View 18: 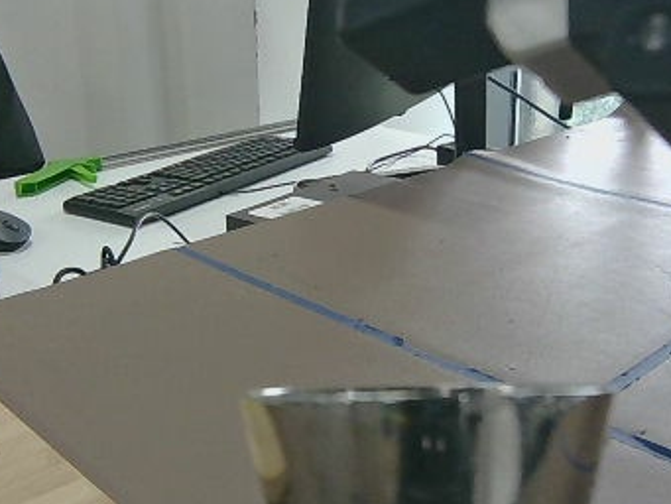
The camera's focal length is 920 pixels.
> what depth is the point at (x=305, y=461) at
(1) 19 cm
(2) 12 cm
2
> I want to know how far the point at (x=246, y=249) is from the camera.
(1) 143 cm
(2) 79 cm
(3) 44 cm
2
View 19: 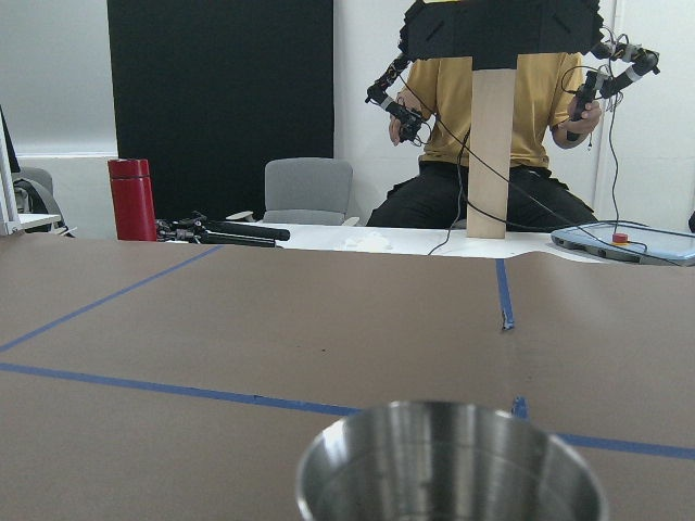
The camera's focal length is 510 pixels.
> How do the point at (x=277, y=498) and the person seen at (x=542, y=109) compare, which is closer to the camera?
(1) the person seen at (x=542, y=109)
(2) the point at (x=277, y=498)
2
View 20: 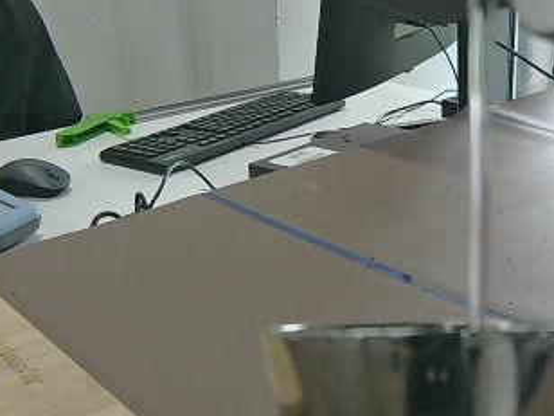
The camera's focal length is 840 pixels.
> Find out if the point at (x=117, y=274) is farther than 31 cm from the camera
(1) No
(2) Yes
2
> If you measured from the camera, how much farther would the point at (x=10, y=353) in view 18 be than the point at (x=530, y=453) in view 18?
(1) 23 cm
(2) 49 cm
2
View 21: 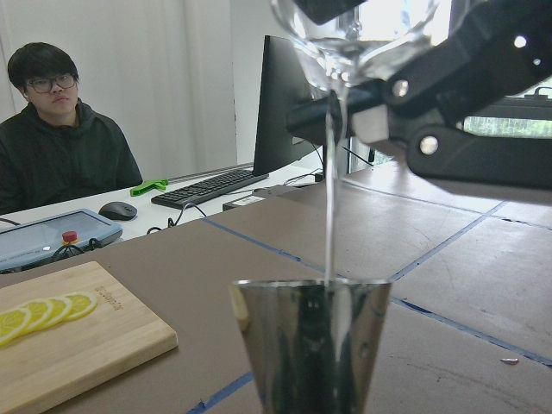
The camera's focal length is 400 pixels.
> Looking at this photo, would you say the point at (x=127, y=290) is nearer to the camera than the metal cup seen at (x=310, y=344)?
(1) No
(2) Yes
1
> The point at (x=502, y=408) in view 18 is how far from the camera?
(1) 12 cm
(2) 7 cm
1
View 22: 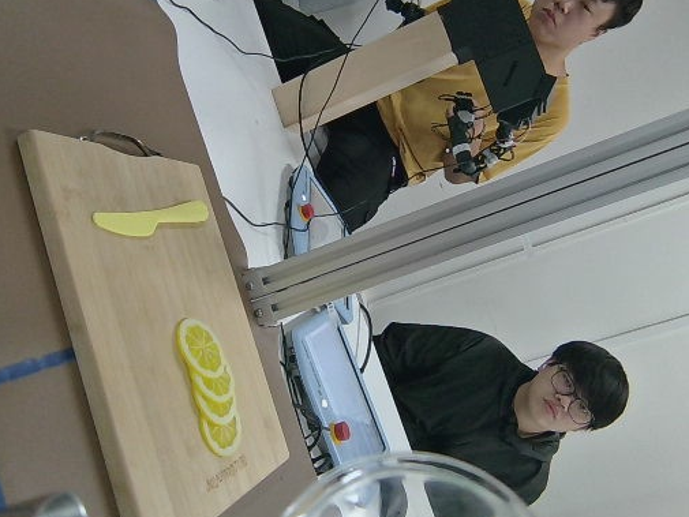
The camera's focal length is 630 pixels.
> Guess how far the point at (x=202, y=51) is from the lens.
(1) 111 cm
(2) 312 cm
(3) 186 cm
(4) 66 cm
1
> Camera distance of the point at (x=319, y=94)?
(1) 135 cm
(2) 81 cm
1
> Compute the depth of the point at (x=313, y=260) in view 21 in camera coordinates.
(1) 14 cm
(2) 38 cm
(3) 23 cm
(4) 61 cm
4
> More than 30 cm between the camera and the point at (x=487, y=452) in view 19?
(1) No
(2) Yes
1
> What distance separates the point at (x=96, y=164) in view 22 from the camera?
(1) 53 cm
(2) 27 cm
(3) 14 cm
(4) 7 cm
1
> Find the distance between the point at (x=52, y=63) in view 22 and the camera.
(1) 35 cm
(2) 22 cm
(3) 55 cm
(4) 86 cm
3
